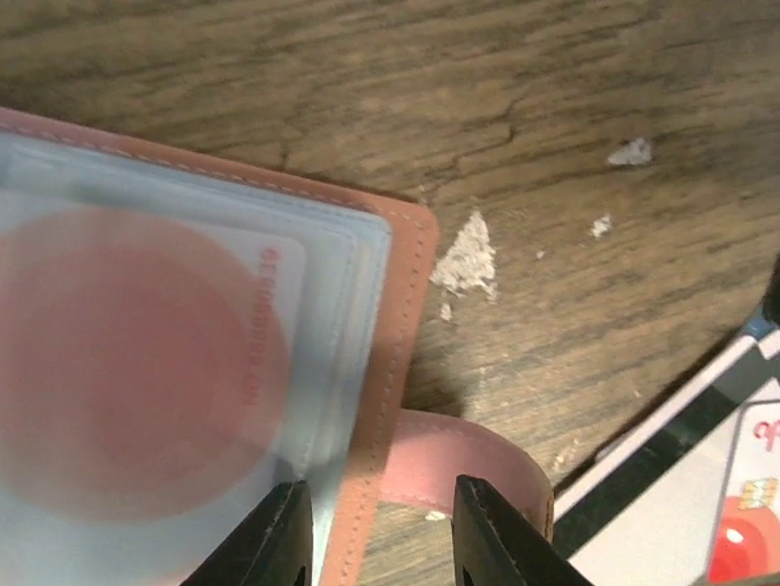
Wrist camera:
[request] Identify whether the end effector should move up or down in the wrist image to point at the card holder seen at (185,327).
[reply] Up, in its own frame.
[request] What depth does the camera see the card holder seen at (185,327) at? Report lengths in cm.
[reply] 8.7 cm.
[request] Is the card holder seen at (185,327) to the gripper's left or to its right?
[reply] Left, no doubt.
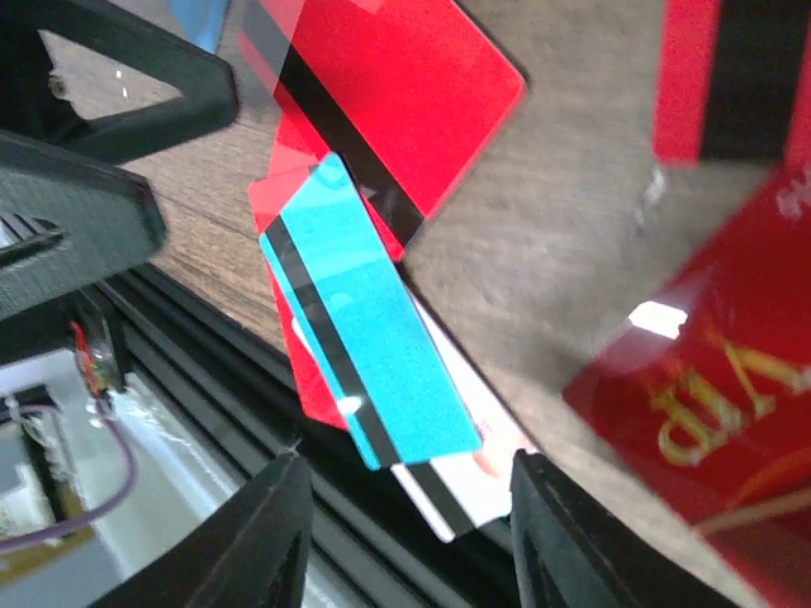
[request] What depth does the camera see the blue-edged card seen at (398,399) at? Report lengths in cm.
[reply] 14.2 cm.
